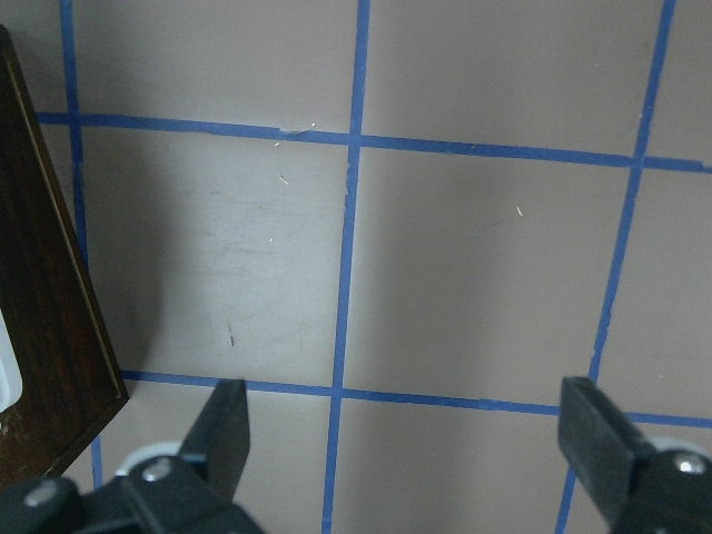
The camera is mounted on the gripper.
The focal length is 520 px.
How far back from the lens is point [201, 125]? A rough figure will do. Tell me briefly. Approximately 43 cm.
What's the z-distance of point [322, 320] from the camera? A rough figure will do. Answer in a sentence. It's about 48 cm away.
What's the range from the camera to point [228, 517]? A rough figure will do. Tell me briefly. Approximately 8 cm.
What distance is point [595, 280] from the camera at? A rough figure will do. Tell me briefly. Estimated at 46 cm.
